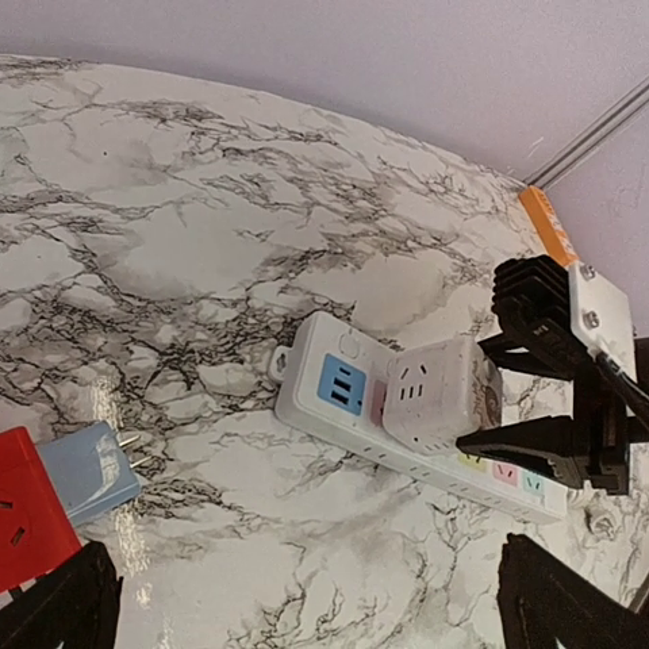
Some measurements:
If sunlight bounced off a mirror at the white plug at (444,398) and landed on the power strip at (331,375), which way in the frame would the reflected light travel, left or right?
left
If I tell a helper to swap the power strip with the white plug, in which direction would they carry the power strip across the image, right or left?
right
